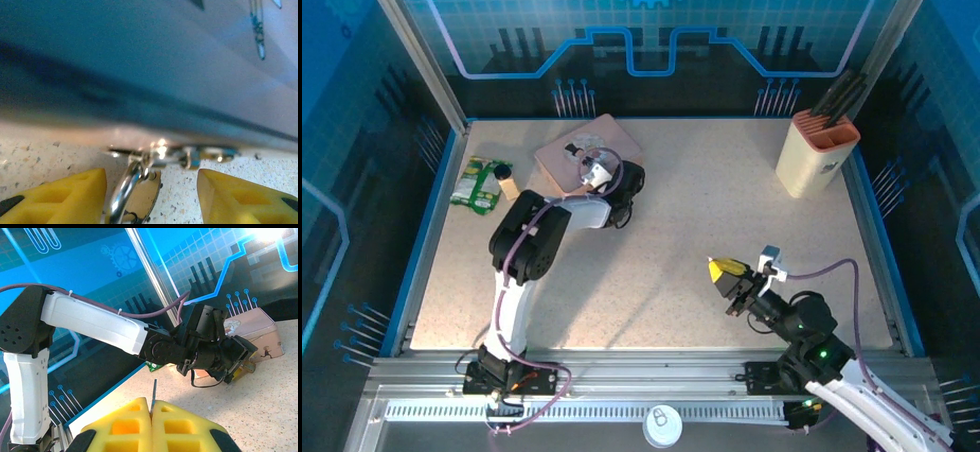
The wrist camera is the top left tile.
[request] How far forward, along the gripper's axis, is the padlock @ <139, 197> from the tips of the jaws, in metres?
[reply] 0.006
